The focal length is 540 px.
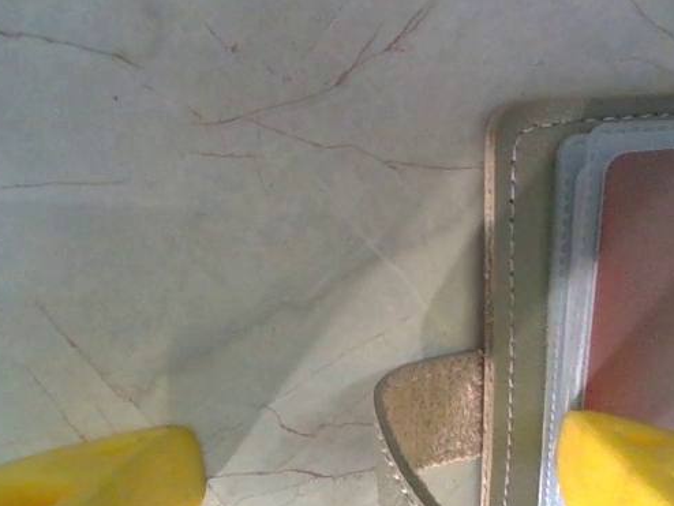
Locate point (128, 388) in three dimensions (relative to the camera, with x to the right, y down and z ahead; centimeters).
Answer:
(-3.3, 2.1, 8.7)

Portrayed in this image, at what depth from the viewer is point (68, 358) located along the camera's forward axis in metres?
0.084

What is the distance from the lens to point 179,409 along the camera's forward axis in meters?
0.090

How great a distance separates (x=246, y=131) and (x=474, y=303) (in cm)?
4.6

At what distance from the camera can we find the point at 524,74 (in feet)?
0.253

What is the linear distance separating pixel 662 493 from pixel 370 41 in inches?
2.68

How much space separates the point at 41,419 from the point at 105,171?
0.138ft

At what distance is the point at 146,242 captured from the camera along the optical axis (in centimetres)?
8.0

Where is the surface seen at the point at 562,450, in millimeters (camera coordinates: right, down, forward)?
(39, 34, 90)

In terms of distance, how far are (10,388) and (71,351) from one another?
1.1 centimetres

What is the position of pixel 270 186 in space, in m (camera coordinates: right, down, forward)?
(-0.010, -0.010, 0.079)

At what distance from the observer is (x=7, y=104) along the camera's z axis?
72 millimetres

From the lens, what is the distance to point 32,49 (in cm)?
7.0

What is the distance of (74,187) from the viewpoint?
76mm

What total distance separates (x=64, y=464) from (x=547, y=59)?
0.089 metres

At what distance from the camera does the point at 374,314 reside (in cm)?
8.8

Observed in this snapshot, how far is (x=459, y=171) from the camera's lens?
0.081 m

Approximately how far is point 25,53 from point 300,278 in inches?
1.88
